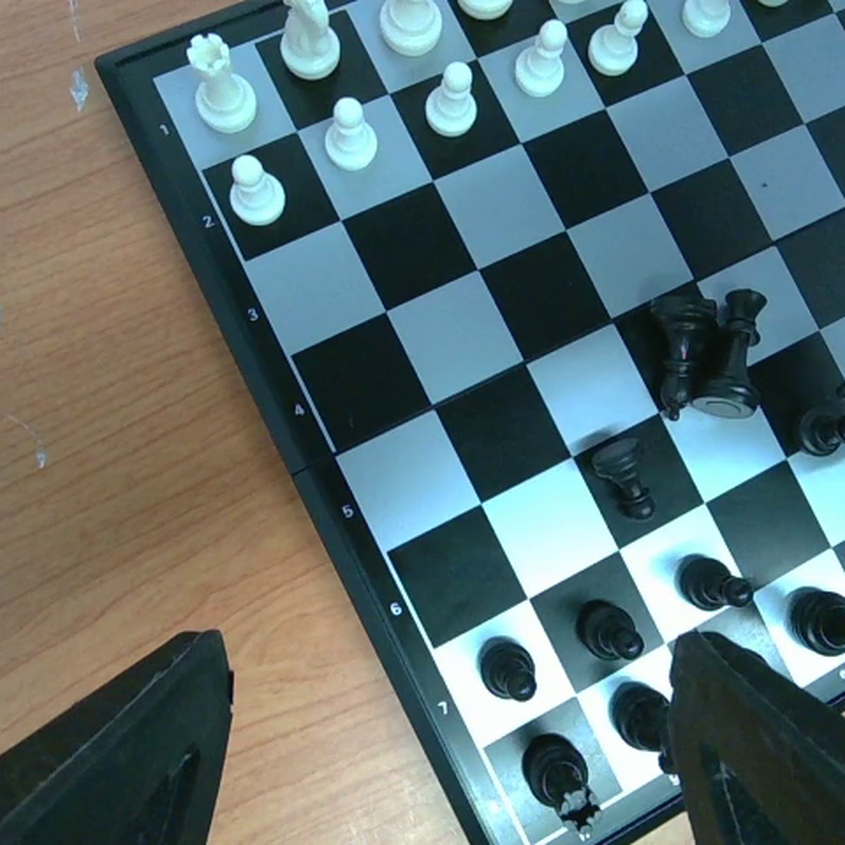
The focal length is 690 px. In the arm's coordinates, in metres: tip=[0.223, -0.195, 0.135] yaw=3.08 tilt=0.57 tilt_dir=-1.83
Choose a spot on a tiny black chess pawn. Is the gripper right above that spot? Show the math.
Tiny black chess pawn: pixel (826, 625)
Where the gripper would land: (403, 589)
Gap right in the picture ≈ 0.125 m
Gap up in the picture ≈ -0.010 m
Picture right, in the arm's axes = (cos(yaw), sin(yaw)) = (cos(3.08), sin(3.08)) = (-0.998, 0.062)
Picture up, in the arm's axes = (-sin(yaw), cos(yaw)) = (-0.062, -0.998)
Move = gap right × picture right + gap up × picture up = 0.125 × (-0.998, 0.062) + (-0.010) × (-0.062, -0.998) = (-0.124, 0.018) m
New position = tip + move = (0.223, -0.195) + (-0.124, 0.018) = (0.099, -0.177) m
Distance to move = √((-0.124)² + 0.018²) = 0.125 m
Lined up (within 0.02 m)? 0.125 ≥ 0.02, so no
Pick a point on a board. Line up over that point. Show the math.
Board: pixel (439, 326)
Where the gripper would land: (403, 589)
Gap right in the picture ≈ 0.010 m
Gap up in the picture ≈ 0.079 m
Picture right, in the arm's axes = (cos(yaw), sin(yaw)) = (cos(3.08), sin(3.08)) = (-0.998, 0.062)
Picture up, in the arm's axes = (-sin(yaw), cos(yaw)) = (-0.062, -0.998)
Move = gap right × picture right + gap up × picture up = 0.010 × (-0.998, 0.062) + 0.079 × (-0.062, -0.998) = (-0.015, -0.078) m
New position = tip + move = (0.223, -0.195) + (-0.015, -0.078) = (0.208, -0.273) m
Distance to move = √((-0.015)² + (-0.078)²) = 0.079 m
Lined up already (within 0.02 m)? 0.079 ≥ 0.02, so no
